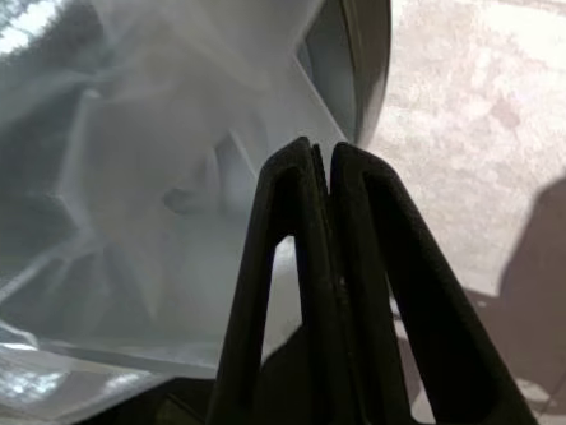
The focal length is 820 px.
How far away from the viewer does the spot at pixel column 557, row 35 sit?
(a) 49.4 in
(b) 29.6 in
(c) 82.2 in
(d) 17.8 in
d
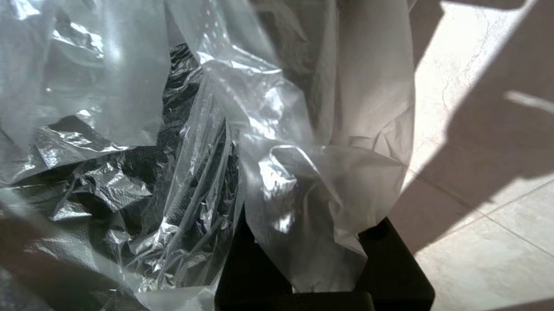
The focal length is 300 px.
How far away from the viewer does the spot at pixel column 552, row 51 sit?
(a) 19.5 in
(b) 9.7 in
b
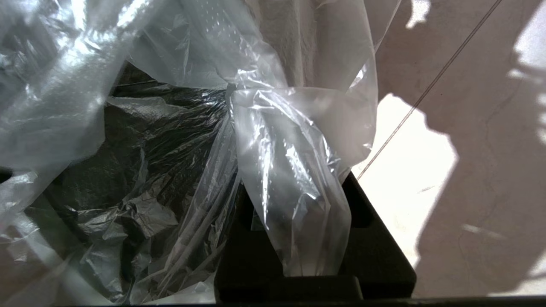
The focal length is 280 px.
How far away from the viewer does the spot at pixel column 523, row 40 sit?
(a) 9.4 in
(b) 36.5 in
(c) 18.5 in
a
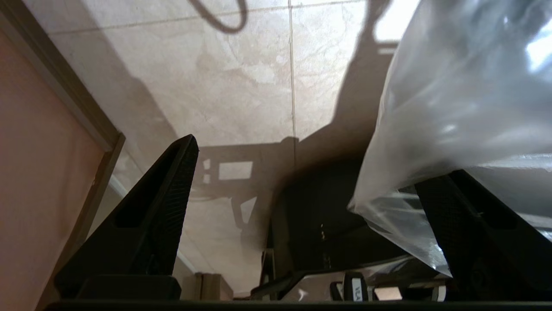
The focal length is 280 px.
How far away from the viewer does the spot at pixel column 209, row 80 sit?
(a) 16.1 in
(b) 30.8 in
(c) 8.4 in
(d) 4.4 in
a
